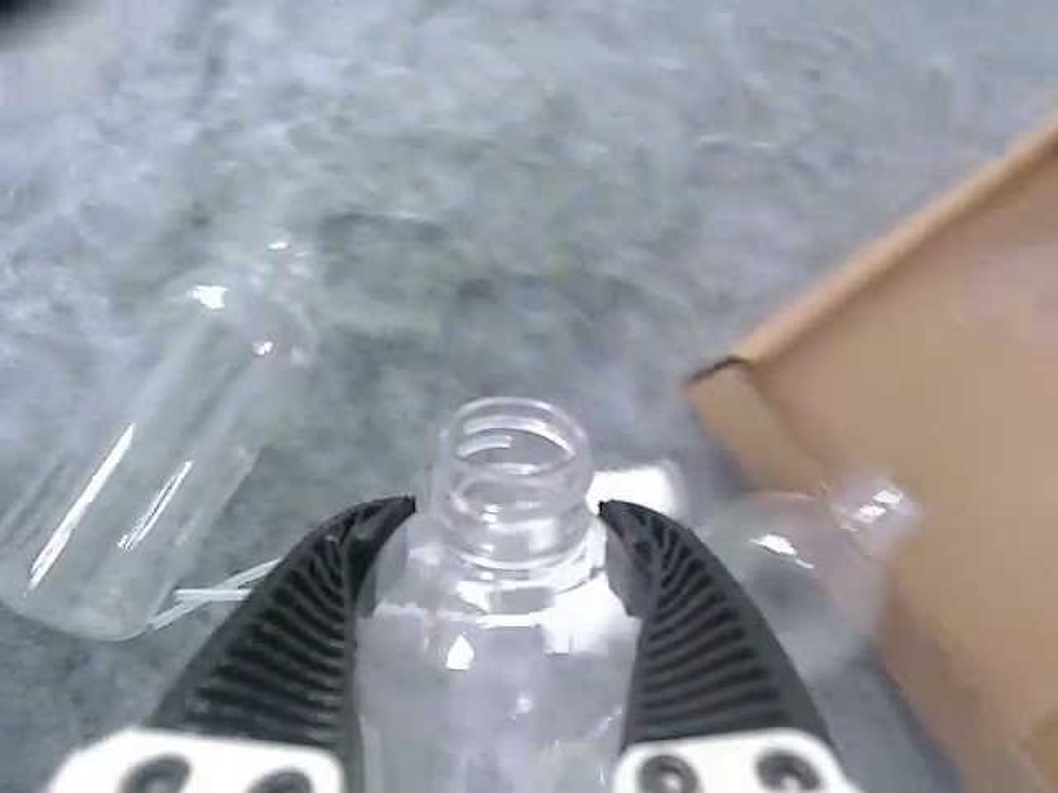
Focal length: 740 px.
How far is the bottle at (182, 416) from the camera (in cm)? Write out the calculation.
Real size ≈ 12.8 cm
Edges: (41, 620), (297, 251)
Size in the image = √((297 − 41)² + (620 − 251)²) = 449 px
Depth = focal length × real size / size in the image = 740 × 12.8 / 449 = 21.1 cm
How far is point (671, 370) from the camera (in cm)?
23.7
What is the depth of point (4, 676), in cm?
20.9
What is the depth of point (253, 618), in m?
0.095
